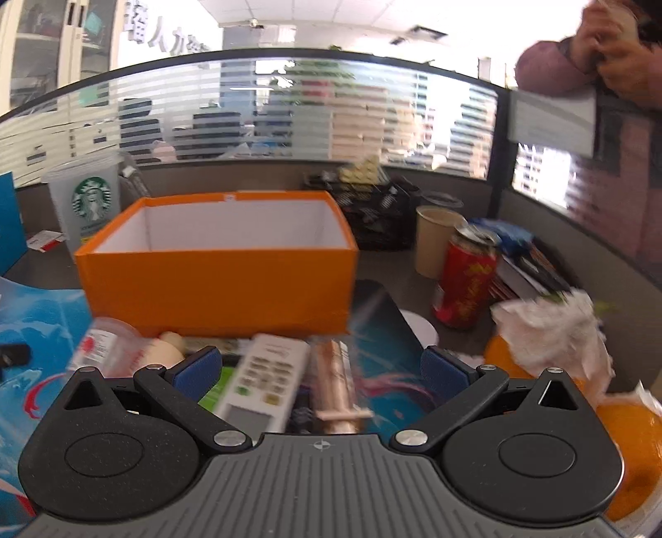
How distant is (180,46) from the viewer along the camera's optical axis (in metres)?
2.427

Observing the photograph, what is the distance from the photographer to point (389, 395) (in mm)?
261

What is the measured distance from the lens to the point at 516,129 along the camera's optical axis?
0.497 meters

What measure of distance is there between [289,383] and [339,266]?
11.3cm

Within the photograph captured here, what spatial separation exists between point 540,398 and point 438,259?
0.401 meters

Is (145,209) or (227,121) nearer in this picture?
(145,209)

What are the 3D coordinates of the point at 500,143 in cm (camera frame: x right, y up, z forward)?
(39.4, 28.5, 54.4)

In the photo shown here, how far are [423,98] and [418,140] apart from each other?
89mm

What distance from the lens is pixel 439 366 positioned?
0.107m

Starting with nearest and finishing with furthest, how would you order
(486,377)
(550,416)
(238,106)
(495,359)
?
(550,416) → (486,377) → (495,359) → (238,106)

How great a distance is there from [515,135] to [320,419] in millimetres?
643

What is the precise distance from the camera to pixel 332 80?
49.2 cm

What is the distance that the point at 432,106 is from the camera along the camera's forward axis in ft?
1.703

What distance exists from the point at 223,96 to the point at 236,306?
0.431 meters

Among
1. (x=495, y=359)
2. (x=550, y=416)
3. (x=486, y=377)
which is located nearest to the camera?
(x=550, y=416)

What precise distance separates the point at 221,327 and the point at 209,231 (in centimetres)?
20.6

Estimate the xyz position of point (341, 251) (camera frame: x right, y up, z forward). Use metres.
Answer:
(0.020, 0.021, 0.277)

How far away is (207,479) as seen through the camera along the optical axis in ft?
0.140

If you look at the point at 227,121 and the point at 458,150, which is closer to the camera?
the point at 227,121

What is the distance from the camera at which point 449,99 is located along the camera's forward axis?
511 millimetres

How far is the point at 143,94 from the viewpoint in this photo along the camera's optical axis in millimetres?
467

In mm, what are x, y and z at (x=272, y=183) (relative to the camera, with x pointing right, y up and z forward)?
(-90, 176, 575)

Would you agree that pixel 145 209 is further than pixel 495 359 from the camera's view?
Yes
